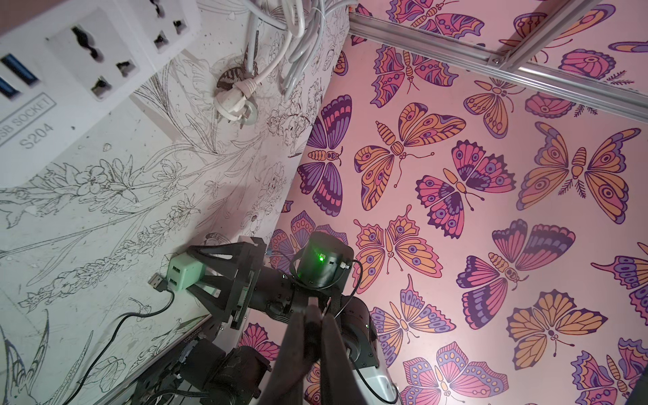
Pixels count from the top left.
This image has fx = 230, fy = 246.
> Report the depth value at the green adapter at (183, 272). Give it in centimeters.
29.2
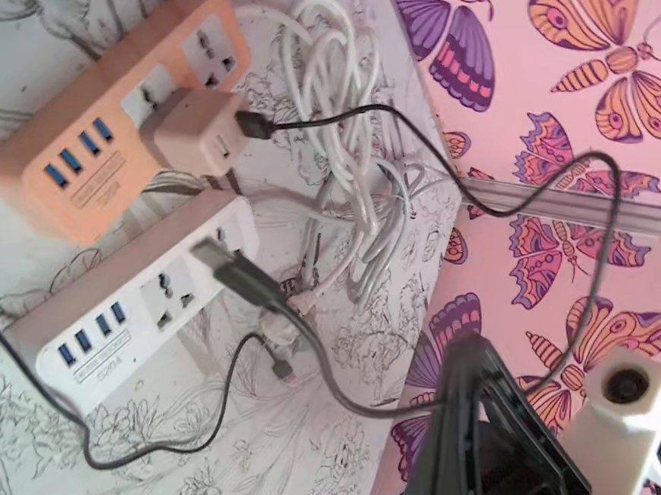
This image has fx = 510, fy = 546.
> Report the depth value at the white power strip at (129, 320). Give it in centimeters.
28.7
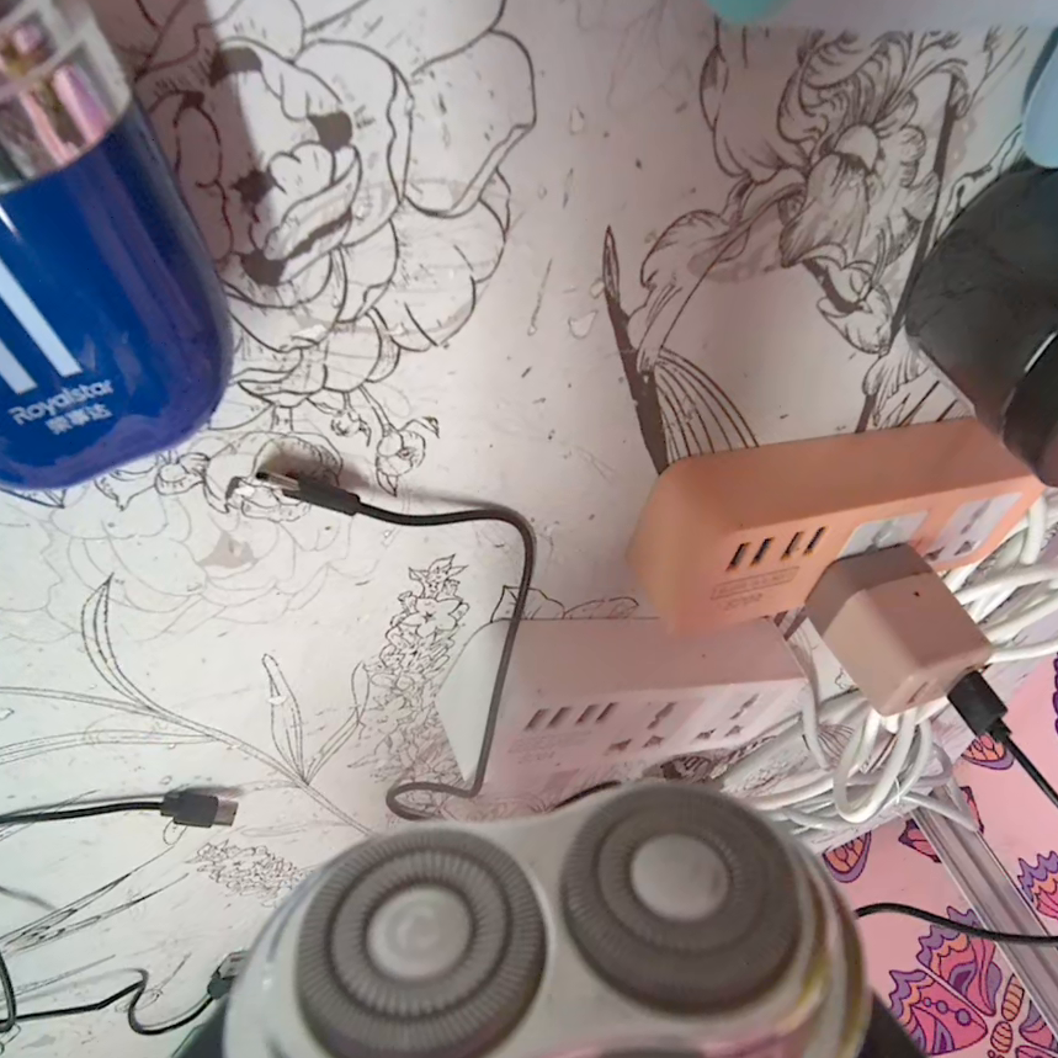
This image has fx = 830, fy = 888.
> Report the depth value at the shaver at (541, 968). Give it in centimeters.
6.6
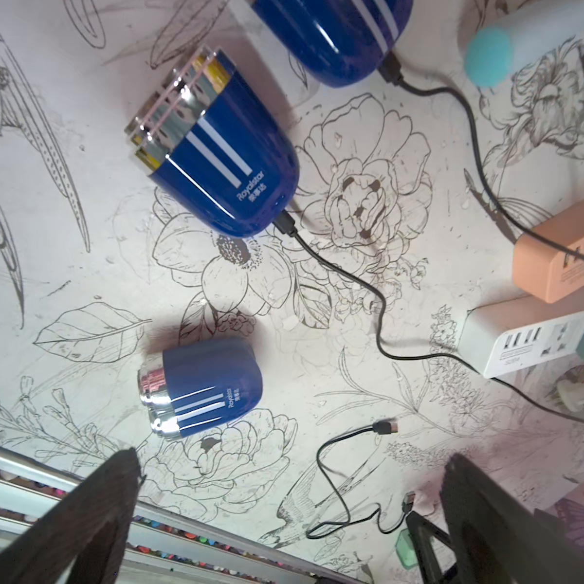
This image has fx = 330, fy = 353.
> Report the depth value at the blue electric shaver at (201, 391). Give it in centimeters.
18.6
